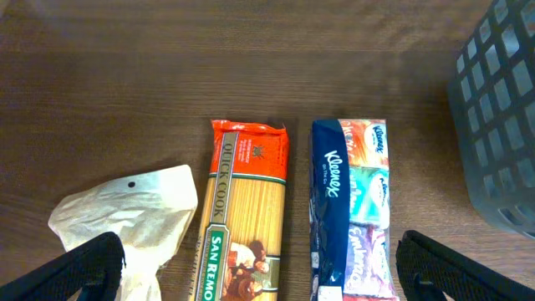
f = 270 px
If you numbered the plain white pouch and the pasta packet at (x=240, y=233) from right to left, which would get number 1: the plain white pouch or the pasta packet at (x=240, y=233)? the pasta packet
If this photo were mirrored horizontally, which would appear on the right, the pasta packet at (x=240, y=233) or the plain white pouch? the plain white pouch
